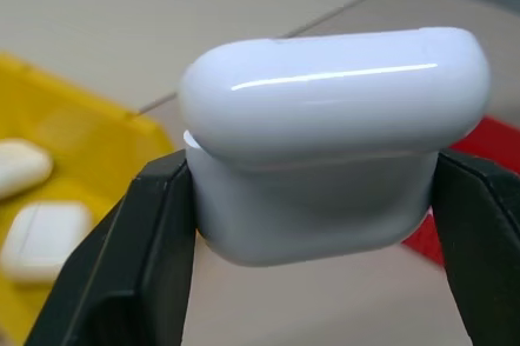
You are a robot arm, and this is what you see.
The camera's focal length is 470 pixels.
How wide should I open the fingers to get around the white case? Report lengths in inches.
approximately 1.9 inches

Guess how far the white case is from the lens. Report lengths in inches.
approximately 2.8 inches

